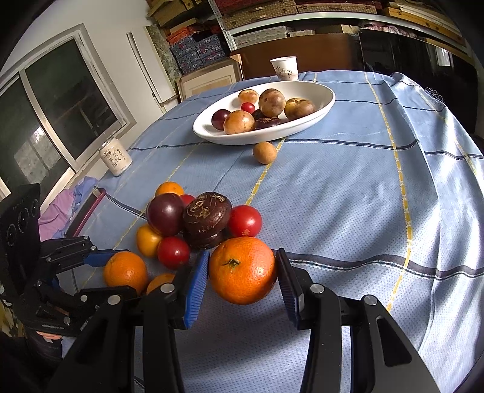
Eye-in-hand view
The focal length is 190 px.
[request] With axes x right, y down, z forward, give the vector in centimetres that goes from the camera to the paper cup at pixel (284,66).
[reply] (10.8, -36.7, 37.7)
